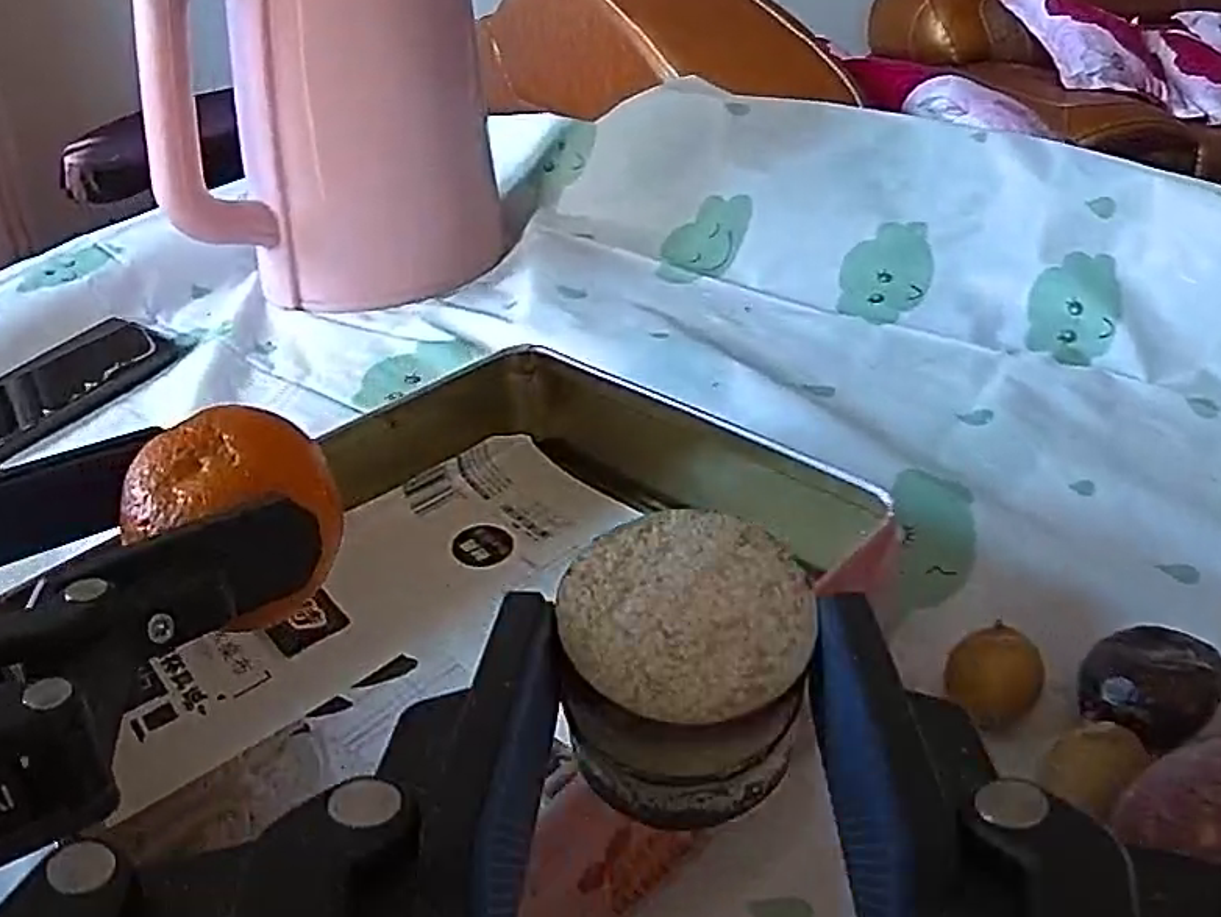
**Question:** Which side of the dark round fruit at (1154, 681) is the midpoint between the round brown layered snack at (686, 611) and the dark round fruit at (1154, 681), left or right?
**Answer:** Left

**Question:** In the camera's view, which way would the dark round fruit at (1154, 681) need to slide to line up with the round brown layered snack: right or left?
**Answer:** Left

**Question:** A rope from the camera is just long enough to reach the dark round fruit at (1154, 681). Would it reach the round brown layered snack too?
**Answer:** Yes

